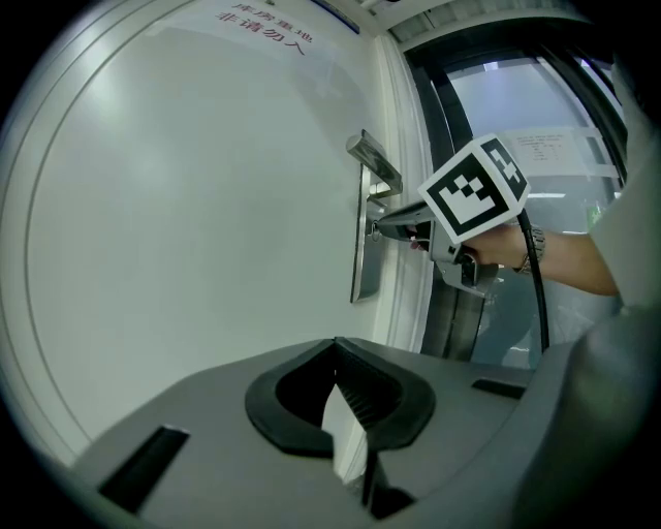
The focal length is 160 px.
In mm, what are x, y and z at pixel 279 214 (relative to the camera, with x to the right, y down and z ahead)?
(-58, -57, 168)

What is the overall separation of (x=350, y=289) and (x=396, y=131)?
0.375 metres

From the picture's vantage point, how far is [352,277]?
0.832ft

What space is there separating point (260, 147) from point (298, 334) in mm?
233

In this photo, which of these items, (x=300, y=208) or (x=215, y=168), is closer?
(x=215, y=168)

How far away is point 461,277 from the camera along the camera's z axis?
6.22 inches

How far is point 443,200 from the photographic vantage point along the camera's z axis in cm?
11.2

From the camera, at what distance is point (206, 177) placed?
11.4cm

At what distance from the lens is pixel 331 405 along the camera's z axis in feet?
0.785

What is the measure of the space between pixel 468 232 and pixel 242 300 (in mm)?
223

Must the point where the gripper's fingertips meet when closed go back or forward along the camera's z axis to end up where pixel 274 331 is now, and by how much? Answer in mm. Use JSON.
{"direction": "forward", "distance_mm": 61}

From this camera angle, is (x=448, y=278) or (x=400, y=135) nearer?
(x=448, y=278)

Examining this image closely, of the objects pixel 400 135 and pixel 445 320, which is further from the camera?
pixel 445 320

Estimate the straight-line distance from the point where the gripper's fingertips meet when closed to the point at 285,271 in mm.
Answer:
102

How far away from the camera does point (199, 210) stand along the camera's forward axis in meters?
0.115

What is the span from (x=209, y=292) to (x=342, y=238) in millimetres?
184

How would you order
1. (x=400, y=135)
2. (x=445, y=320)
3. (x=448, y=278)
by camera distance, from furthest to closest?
(x=445, y=320) → (x=400, y=135) → (x=448, y=278)

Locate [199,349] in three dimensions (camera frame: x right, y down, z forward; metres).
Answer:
(-0.131, 0.086, 0.117)

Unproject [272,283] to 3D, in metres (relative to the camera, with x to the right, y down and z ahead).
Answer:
(-0.066, 0.022, 0.168)

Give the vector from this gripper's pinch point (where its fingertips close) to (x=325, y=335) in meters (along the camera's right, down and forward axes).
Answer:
(-0.016, 0.054, 0.114)

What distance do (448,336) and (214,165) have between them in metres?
0.773

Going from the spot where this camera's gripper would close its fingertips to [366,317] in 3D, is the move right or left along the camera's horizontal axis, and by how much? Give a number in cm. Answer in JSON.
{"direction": "right", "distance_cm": 5.9}

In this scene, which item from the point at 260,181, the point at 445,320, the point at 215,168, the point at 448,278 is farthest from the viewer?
the point at 445,320

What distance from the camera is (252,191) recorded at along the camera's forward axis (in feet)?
0.476

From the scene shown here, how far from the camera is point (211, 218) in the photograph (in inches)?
4.82

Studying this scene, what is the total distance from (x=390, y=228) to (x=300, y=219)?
12.6 centimetres

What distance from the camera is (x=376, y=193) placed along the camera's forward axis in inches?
9.90
